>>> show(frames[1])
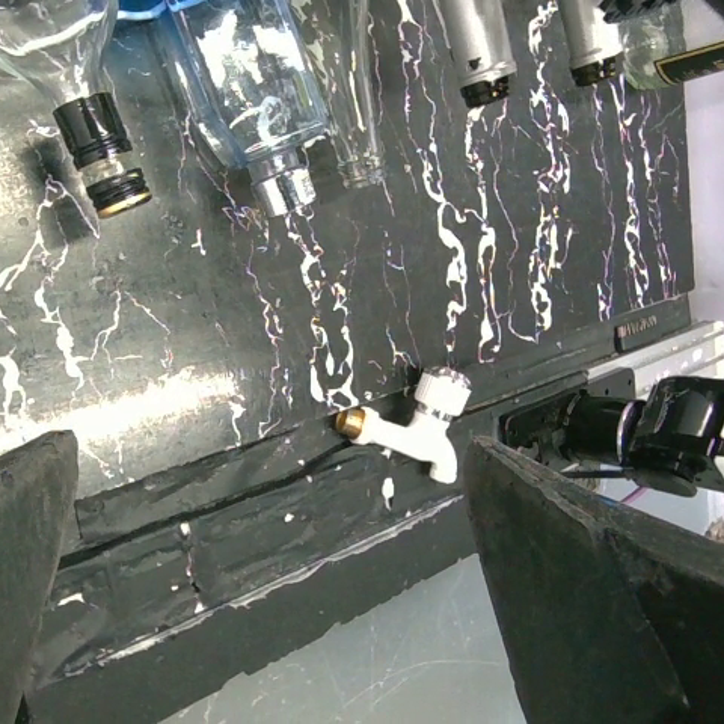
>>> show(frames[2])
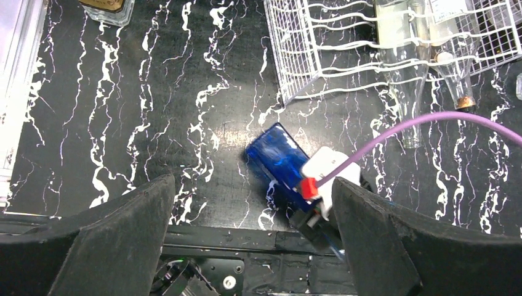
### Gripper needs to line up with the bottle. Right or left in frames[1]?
Left.

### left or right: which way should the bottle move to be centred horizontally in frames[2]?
Right.

